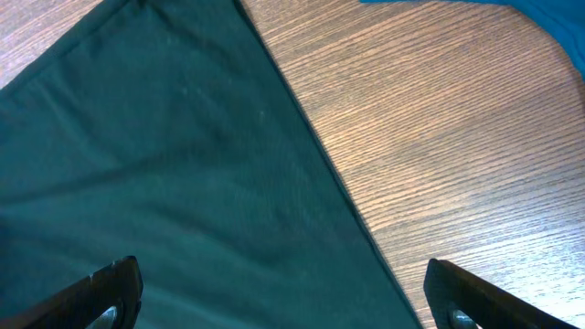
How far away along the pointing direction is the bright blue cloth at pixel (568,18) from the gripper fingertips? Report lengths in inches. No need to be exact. 5 in.
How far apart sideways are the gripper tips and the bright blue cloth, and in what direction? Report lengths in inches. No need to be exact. Right by 7 in.
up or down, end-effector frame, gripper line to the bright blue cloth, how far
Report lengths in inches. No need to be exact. Up by 3 in.
